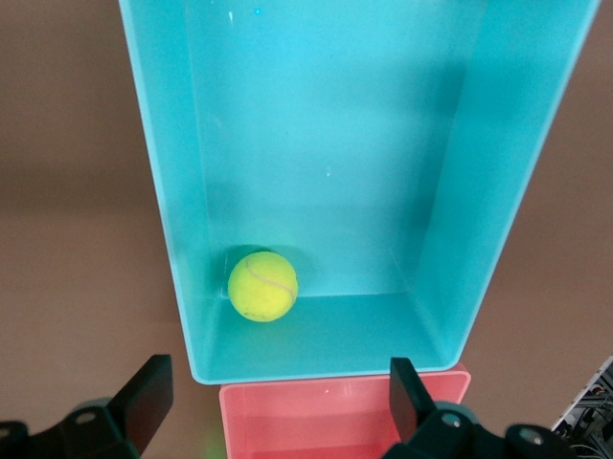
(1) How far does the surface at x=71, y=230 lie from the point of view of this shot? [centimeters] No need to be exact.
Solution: Estimated at 34 cm.
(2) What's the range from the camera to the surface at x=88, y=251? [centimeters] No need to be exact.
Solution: It's roughly 35 cm from the lens.
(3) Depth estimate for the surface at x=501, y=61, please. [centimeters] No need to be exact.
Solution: The camera is 26 cm from the surface at x=501, y=61.
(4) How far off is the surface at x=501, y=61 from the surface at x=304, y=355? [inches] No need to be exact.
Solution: About 11 in.
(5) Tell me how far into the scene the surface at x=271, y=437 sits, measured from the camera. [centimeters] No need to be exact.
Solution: I'd estimate 54 cm.
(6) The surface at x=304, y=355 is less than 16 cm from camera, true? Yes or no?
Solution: no
